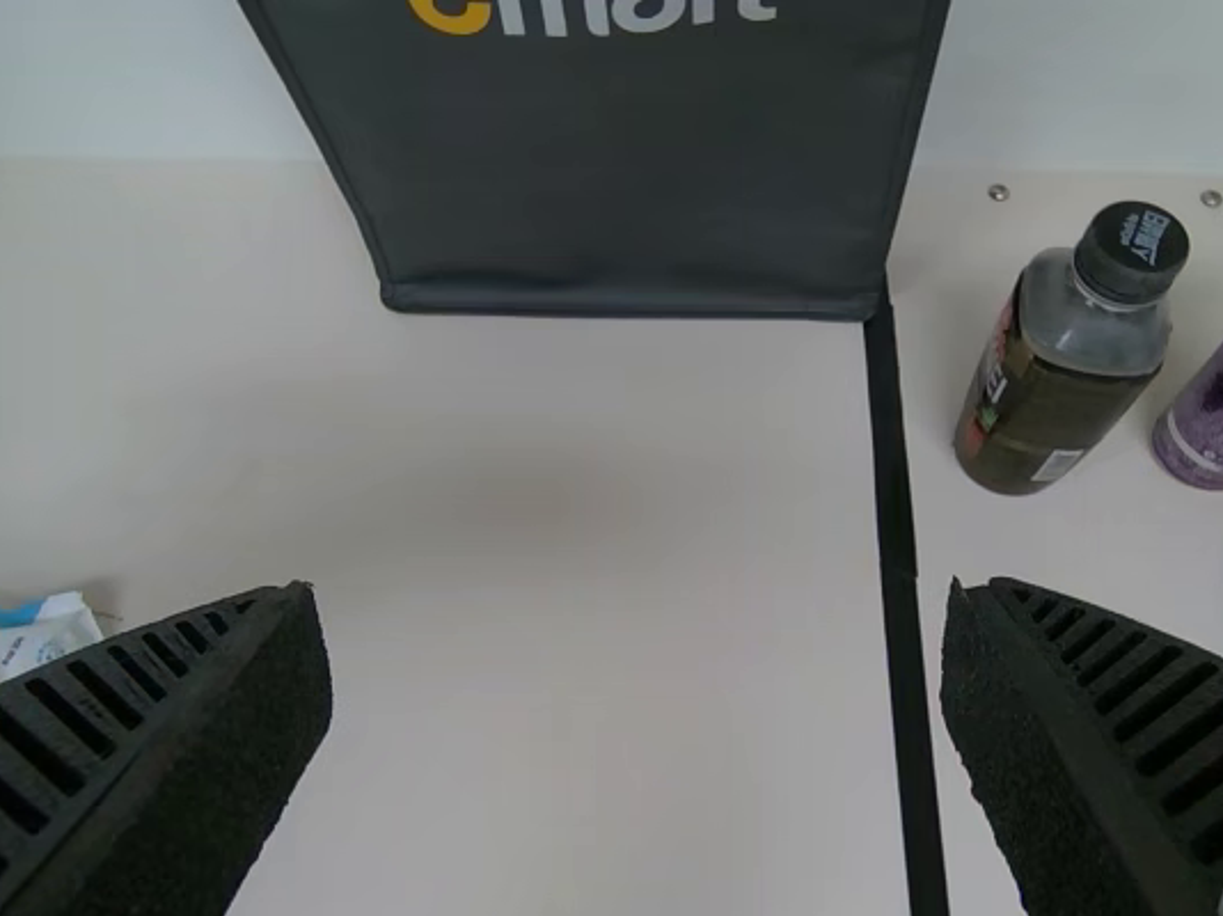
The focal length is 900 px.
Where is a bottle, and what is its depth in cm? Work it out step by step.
Position in the image: (1077, 344)
Edges: (1002, 316), (1149, 381)
Apparent size = sqrt((1149 - 1002)**2 + (381 - 316)**2) = 161 px
Real size ~ 6.9 cm
Depth = focal length * real size / apparent size = 900 * 6.9 / 161 = 38.6 cm
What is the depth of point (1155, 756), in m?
0.08
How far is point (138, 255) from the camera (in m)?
0.56
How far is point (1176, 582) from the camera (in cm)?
47.3
